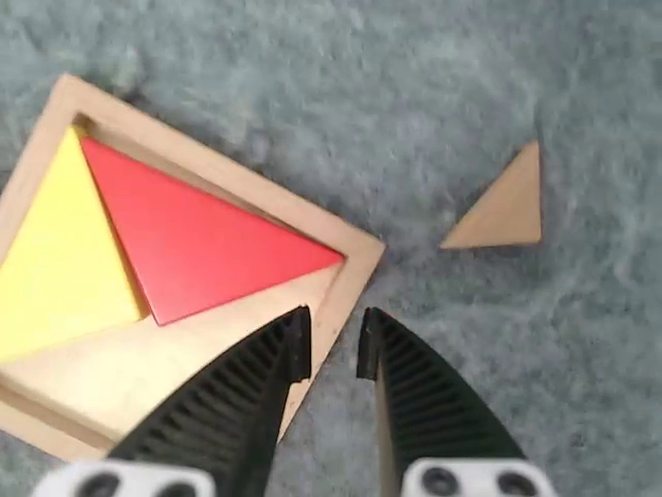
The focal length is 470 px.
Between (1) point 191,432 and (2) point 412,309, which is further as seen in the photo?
(2) point 412,309

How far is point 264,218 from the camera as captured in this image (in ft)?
0.53

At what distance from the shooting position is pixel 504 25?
164 millimetres

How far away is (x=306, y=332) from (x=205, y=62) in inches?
4.07

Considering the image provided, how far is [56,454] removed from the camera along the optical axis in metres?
0.17

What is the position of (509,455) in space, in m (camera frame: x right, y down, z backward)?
(0.031, 0.036, -0.080)

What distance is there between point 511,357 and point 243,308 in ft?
0.33

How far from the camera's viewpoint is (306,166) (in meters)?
0.17

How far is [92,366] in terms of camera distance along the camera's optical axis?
172mm

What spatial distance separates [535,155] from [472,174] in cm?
2.2

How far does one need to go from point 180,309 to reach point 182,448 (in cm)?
8.7

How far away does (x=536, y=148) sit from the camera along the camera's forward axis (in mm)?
165

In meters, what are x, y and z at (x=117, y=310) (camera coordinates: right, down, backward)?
(-0.072, 0.023, -0.162)

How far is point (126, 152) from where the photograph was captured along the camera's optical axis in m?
0.16

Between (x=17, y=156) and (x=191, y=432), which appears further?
(x=17, y=156)

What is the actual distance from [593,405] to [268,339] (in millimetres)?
136

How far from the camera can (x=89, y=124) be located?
0.16 meters

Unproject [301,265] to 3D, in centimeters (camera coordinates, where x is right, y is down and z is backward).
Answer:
(-0.8, 0.8, -16.1)

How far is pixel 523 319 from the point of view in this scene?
0.567 ft

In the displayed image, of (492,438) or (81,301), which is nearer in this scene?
(492,438)

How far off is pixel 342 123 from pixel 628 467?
169 mm
